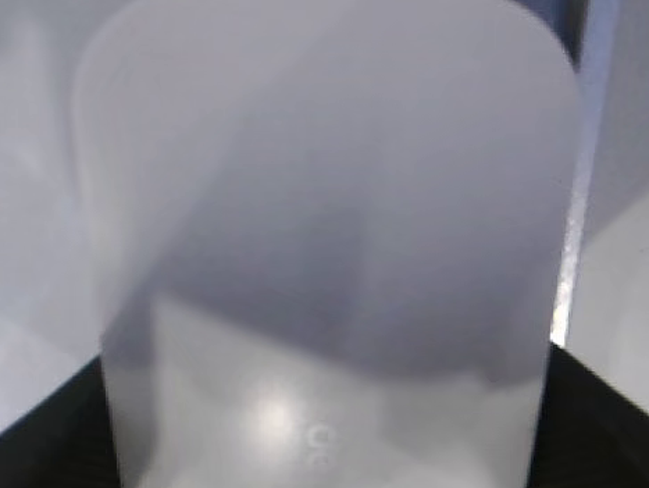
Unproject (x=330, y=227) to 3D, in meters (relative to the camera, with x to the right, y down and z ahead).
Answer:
(0.001, -0.002, 0.088)

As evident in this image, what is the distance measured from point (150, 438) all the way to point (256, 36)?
0.059 meters

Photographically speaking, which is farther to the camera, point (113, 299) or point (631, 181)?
point (631, 181)

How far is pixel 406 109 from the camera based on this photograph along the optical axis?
84 millimetres

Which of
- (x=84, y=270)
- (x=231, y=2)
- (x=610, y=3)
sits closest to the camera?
(x=231, y=2)

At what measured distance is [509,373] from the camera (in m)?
0.095

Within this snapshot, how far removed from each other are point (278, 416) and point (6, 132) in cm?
7.2

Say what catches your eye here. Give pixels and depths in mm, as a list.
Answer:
- eraser (330,207): 87 mm

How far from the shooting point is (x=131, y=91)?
0.084 m

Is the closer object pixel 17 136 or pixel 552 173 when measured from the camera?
pixel 552 173

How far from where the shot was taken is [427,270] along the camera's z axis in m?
0.090

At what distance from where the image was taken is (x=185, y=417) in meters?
0.098

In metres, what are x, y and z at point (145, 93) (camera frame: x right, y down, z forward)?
(-0.022, -0.018, 0.084)

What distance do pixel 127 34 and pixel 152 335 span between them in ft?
0.129

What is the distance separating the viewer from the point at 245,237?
0.088m

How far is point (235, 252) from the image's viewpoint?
0.089 m

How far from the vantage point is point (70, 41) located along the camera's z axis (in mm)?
115

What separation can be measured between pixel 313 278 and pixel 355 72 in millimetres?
27
